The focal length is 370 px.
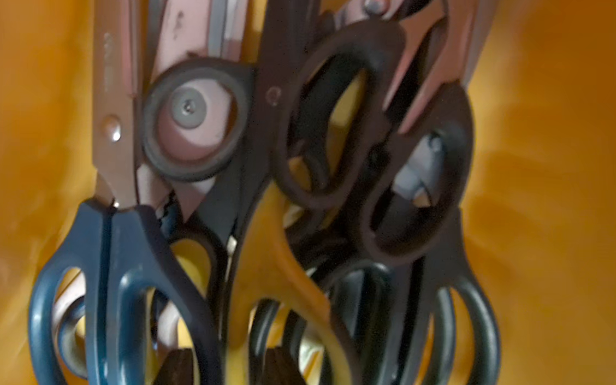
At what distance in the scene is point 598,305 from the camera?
111 mm

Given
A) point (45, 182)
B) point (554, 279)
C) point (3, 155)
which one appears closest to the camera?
point (3, 155)

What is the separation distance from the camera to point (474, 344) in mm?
135

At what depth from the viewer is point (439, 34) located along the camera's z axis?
0.364 feet

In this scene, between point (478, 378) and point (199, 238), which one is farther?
point (478, 378)

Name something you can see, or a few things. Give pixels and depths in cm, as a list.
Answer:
- piled scissors (272,204): 9.6 cm

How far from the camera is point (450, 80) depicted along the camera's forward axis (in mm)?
112

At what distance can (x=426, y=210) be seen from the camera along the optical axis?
115 millimetres

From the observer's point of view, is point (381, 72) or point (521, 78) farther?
point (521, 78)

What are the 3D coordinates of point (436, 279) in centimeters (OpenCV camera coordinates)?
(3.5, 2.3, 11.9)

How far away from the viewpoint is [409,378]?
0.395 feet

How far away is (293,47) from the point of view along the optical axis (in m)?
0.090

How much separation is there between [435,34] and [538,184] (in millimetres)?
52

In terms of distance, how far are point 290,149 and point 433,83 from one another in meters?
0.044

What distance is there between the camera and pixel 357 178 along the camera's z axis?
10.4cm

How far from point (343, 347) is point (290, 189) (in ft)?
0.134

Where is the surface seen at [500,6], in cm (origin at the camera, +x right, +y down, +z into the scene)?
(6.0, -5.7, 13.4)

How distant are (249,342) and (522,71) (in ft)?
0.380
